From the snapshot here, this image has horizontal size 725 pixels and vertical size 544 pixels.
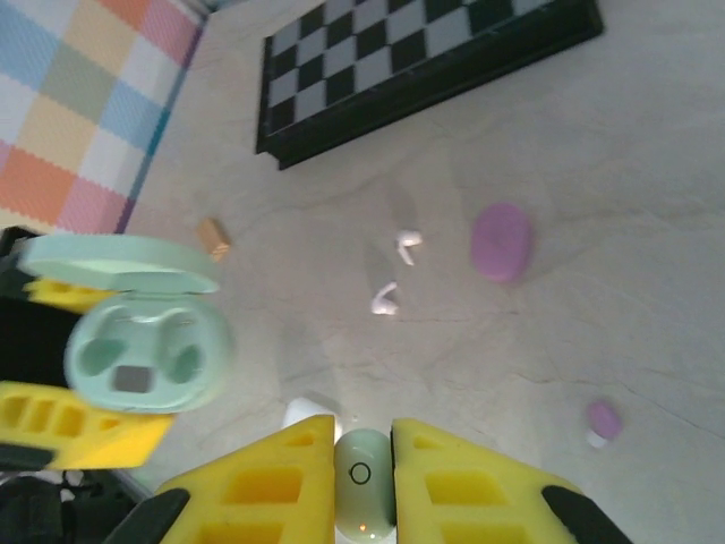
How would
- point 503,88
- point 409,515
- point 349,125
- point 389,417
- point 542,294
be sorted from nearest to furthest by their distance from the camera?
1. point 409,515
2. point 542,294
3. point 389,417
4. point 503,88
5. point 349,125

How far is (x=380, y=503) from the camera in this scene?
0.09 meters

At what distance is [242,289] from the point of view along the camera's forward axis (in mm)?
514

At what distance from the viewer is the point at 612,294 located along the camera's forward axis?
0.31 metres

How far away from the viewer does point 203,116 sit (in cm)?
68.4

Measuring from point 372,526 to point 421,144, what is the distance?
39.6 centimetres

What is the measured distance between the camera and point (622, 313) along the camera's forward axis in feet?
0.98

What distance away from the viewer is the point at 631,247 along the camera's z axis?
0.31 meters

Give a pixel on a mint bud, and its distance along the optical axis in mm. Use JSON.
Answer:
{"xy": [363, 489], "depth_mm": 85}

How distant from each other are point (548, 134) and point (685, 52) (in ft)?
0.34

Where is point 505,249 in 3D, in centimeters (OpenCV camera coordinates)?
(11.0, -1.8, 33.0)

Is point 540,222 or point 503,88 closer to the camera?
point 540,222

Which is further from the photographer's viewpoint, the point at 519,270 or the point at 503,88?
the point at 503,88

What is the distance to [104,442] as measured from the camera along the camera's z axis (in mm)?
147

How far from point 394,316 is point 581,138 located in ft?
0.69

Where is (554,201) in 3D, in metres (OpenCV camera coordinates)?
(0.154, -0.057, 0.347)

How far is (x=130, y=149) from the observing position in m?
0.76

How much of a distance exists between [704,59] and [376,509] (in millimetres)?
393
